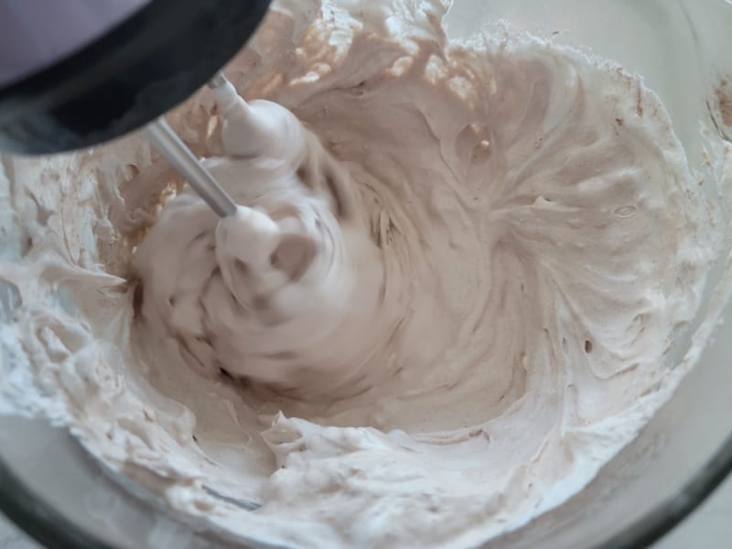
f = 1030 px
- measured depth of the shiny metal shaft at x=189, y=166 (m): 0.359
